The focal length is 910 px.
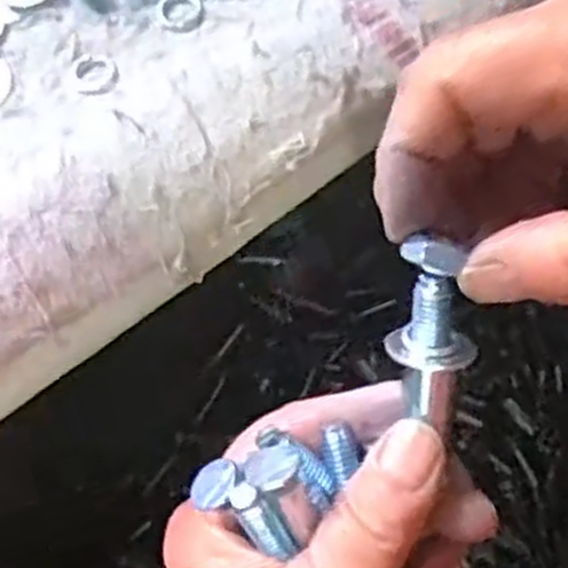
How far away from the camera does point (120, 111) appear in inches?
10.63

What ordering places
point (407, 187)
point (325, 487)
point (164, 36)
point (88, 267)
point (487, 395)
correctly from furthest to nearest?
point (487, 395) > point (164, 36) > point (88, 267) > point (325, 487) > point (407, 187)

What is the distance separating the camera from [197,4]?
0.960 feet

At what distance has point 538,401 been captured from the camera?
70.1 cm

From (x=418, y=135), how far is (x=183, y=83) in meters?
0.102

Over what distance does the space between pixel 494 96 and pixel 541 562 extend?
1.723ft

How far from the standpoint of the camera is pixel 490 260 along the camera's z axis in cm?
19.9

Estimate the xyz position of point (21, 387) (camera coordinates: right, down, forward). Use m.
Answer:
(-0.079, 0.031, 0.272)

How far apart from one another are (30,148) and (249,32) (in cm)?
7.6

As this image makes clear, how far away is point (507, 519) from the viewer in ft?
2.141

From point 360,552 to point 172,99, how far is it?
0.143 meters

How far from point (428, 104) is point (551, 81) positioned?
25 millimetres

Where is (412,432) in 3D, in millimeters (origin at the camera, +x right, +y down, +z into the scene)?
(31, 35, 218)

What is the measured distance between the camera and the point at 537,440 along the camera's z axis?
26.97 inches

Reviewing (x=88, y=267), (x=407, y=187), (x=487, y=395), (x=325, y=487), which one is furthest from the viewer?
(x=487, y=395)

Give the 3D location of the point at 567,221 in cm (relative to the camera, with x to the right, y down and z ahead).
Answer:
(5.9, -1.3, 19.2)

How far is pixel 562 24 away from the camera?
0.590 feet

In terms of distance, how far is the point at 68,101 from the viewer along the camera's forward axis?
27.8cm

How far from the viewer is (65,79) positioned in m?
0.282

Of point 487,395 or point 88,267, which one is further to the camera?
point 487,395

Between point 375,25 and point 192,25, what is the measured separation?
58 millimetres

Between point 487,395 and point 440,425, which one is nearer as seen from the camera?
point 440,425
